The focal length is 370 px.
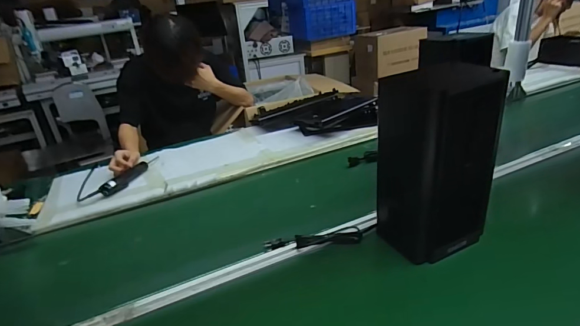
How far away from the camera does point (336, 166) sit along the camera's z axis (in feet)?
3.90

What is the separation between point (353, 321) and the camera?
0.78 meters

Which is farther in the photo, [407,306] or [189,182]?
[189,182]

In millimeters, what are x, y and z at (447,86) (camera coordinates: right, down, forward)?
(246, -119, 583)

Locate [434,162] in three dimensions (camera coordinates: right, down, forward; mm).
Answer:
(250, -2, 646)

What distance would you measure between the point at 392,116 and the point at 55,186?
1115 mm

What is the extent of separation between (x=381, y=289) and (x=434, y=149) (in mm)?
323

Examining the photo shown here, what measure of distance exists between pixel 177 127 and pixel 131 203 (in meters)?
0.78

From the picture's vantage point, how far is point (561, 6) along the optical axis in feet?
7.17

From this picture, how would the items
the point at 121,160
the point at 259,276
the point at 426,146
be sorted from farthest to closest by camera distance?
the point at 121,160
the point at 259,276
the point at 426,146

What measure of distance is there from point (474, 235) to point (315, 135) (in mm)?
799

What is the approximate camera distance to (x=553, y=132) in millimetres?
1709

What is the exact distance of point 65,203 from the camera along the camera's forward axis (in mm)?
1096

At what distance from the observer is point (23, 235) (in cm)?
95.8

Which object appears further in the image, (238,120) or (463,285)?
(238,120)

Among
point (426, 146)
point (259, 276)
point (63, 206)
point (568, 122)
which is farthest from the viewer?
point (568, 122)

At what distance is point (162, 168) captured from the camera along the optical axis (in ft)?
4.19

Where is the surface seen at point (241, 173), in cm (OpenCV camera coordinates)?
(-15.4, 3.4, 117.6)

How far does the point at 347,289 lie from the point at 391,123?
14.59 inches

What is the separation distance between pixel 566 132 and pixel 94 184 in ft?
6.46

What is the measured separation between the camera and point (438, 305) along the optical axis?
70.7 centimetres

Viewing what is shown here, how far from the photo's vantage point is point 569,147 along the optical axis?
1.16m

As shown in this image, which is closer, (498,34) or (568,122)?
(568,122)
